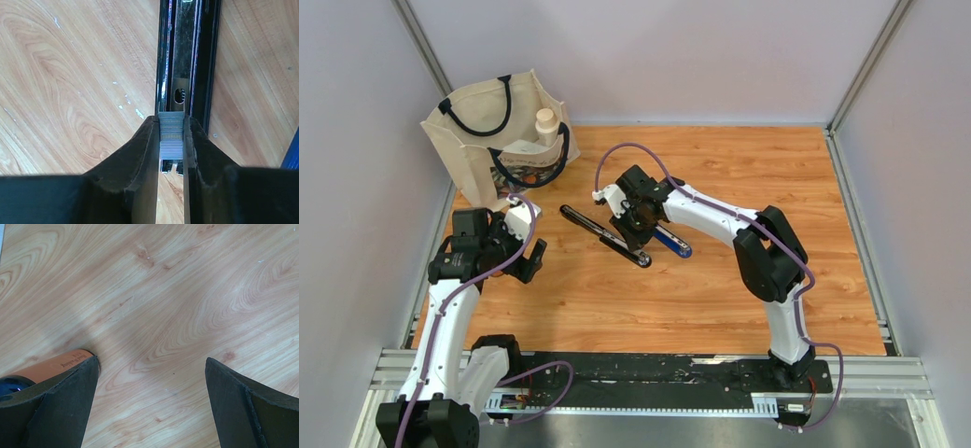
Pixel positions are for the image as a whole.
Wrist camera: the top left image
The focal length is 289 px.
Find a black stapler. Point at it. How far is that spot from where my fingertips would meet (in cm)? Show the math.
Where the fingertips would meet: pixel (158, 123), depth ≈ 14.9 cm
Black stapler: pixel (192, 29), depth ≈ 14.5 cm
Ahead = object depth − fingertip depth = 14.5 − 14.9 = -0.4 cm
Right of the fingertips ≈ 1.7 cm
Down from the fingertips ≈ -4.7 cm
Distance = √(ahead² + right² + down²) = √((-0.4)² + 1.7² + (-4.7)²) = 5.0 cm
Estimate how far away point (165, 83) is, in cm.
15.4
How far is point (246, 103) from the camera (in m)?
0.183
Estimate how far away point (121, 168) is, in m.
0.081
